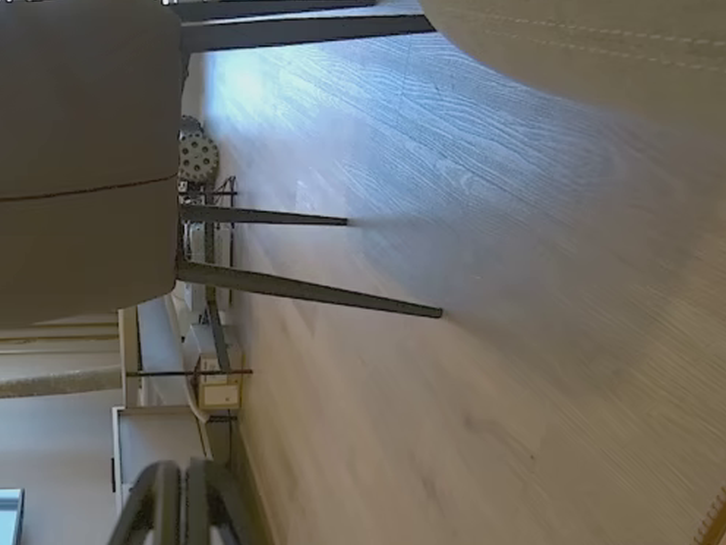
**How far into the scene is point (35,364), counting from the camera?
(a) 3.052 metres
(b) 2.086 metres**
(a)

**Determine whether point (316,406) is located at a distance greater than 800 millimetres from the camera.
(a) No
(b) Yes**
(b)

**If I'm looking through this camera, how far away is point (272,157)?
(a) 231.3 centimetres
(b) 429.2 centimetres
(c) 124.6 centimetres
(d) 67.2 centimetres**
(a)

